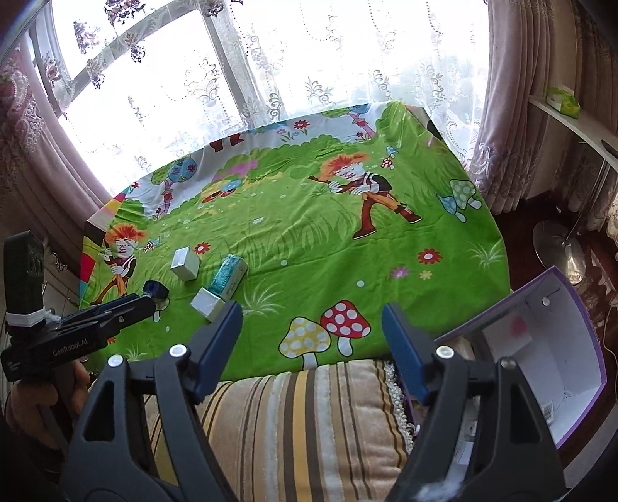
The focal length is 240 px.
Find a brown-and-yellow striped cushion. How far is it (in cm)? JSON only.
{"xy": [318, 435], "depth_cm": 14.1}
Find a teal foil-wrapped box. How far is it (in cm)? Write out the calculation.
Position in the image: (232, 270)
Opposite edges: (218, 270), (239, 283)
Span in the image = √((239 - 218)² + (283 - 270)²) = 25 px
True span ≈ 3.7 cm
Distance = focal length · true span / span in the image = 240 · 3.7 / 25 = 35.5 cm
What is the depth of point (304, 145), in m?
0.585
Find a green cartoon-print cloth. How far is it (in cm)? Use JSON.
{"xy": [348, 211], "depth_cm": 40.3}
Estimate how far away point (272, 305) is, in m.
0.316
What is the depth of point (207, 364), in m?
0.071
